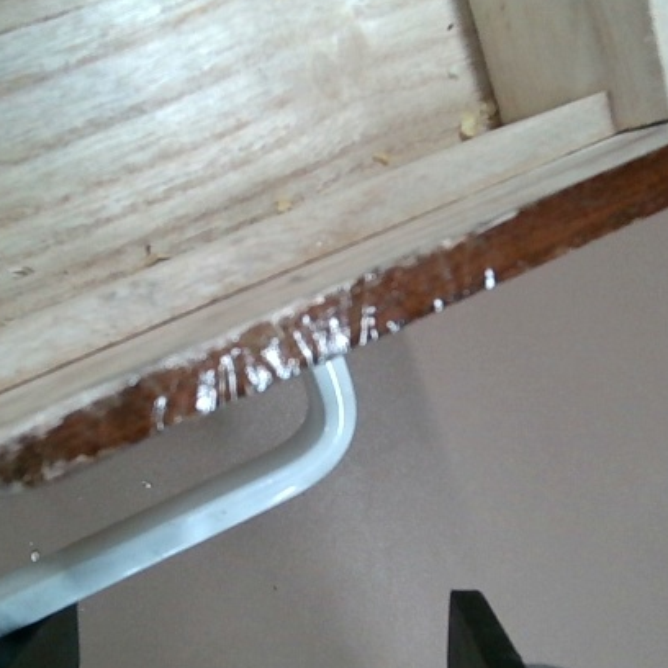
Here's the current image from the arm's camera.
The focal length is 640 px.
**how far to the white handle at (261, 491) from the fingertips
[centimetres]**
The white handle at (261, 491) lies roughly 5 centimetres from the fingertips.

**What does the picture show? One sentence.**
A wrist camera looks down at a wooden drawer-like box with a worn brown edge and a pale grey handle, with two dark gripper fingers at the bottom of the view.

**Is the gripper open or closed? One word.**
Open

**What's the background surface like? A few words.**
Plain, brownish-grey surface

